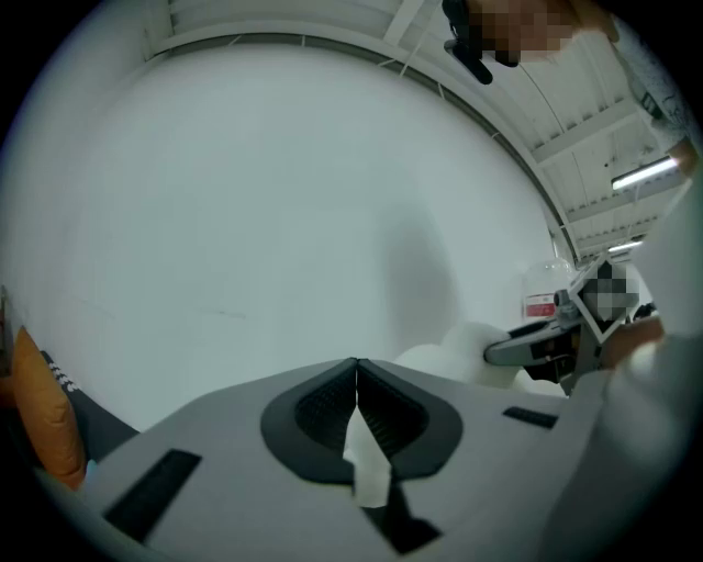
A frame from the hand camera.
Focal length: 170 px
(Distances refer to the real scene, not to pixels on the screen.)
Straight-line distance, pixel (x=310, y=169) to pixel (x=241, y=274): 318 mm.
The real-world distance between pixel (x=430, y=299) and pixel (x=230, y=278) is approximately 497 mm.
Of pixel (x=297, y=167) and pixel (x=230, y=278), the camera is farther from pixel (x=297, y=167).
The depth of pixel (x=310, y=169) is 385 mm.
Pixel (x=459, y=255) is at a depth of 510 mm.
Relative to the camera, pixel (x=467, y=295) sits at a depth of 496 mm.
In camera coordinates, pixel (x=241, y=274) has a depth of 306 mm.
